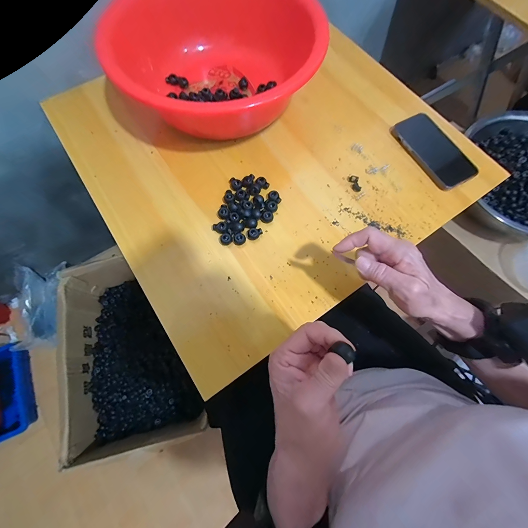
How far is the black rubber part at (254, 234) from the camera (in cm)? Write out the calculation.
Opposite edges: (246, 234), (262, 234)
Actual size across the view ≈ 2.4 cm
Size in pixels = 262 − 246 = 16 px
Focal length ≈ 250 px
Distance from the camera = focal length × actual size / size in pixels = 250 × 2.4 / 16 = 37.5 cm
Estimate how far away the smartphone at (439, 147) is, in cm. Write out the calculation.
Opposite edges: (404, 119), (463, 183)
Actual size across the view ≈ 15.0 cm
Size in pixels = √((463 − 404)² + (183 − 119)²) = 87 px
Distance from the camera = focal length × actual size / size in pixels = 250 × 15.0 / 87 = 43.1 cm
